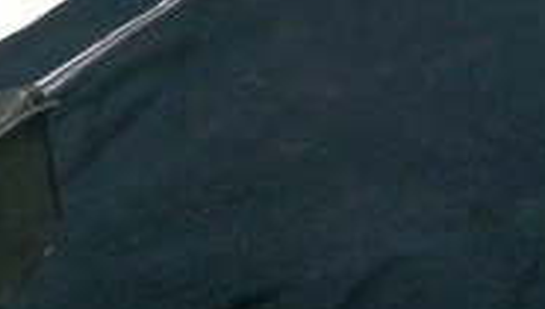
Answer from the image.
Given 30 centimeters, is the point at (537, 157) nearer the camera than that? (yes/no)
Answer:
Yes.
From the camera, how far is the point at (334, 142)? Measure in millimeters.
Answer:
213 millimeters.
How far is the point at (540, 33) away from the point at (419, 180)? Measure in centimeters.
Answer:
9.9 centimeters.
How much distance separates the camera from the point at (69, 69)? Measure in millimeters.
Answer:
248 millimeters.
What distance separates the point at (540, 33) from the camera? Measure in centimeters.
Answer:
24.8 centimeters.
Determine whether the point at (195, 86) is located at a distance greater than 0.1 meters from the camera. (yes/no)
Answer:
Yes.
